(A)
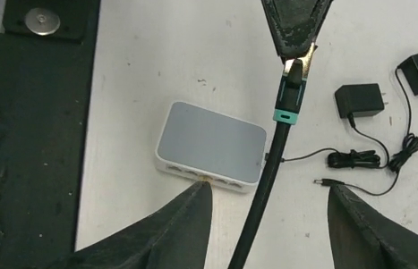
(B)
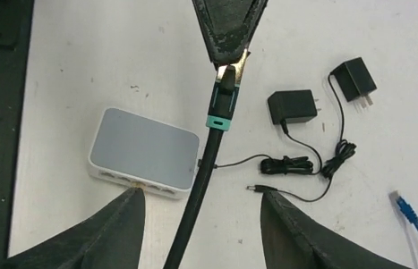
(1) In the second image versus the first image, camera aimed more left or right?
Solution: right
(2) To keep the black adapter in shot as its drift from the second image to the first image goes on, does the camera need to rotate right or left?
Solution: right
